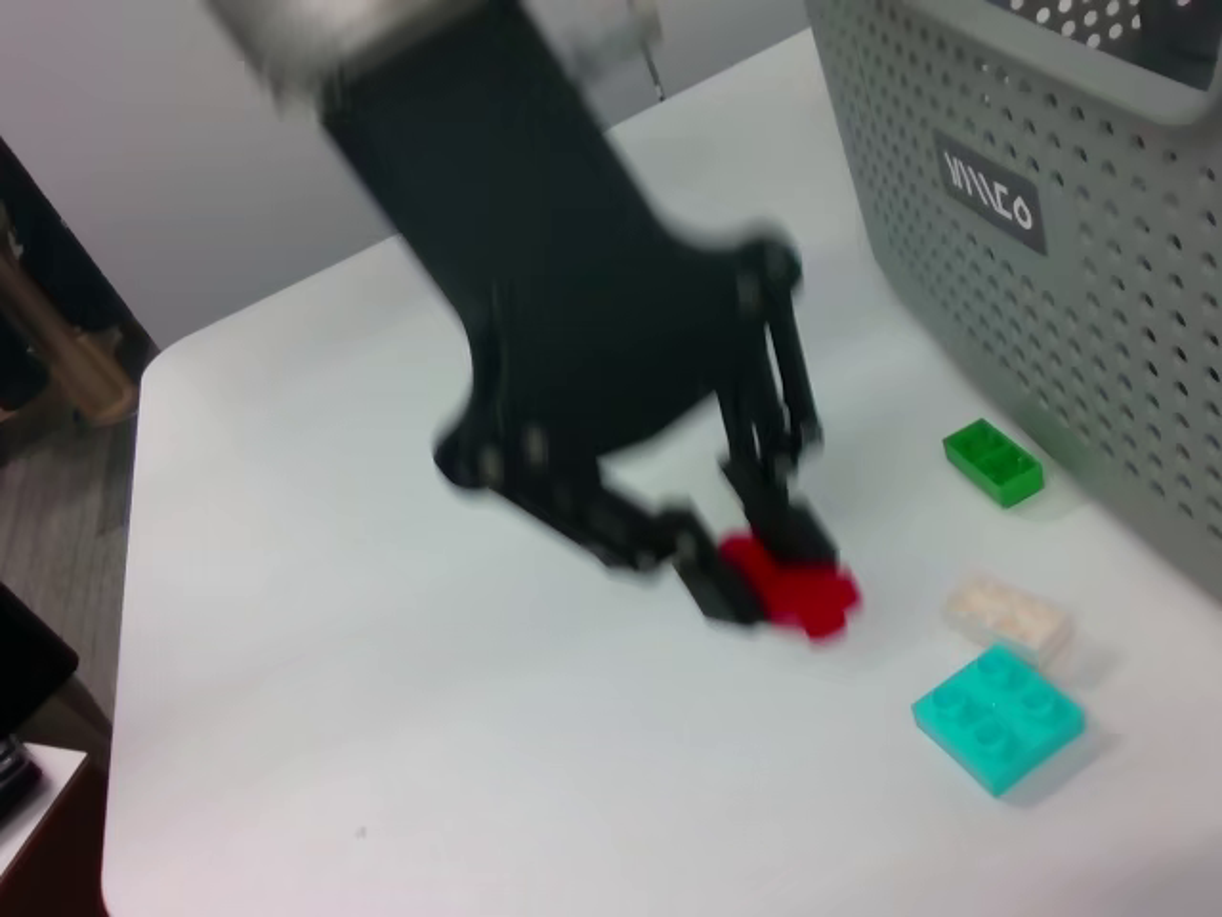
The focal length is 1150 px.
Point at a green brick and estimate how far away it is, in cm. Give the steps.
Location: (991, 463)
Edge pixels: (958, 430), (1034, 496)
Size in the image = √((1034 − 958)² + (496 − 430)²) = 101 px
True size ≈ 3.3 cm
Distance = focal length × true size / size in the image = 1150 × 3.3 / 101 = 37.6 cm
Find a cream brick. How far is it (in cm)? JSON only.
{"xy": [1007, 618], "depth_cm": 33.0}
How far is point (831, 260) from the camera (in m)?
0.505
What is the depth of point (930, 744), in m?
0.319
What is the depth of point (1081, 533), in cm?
35.1
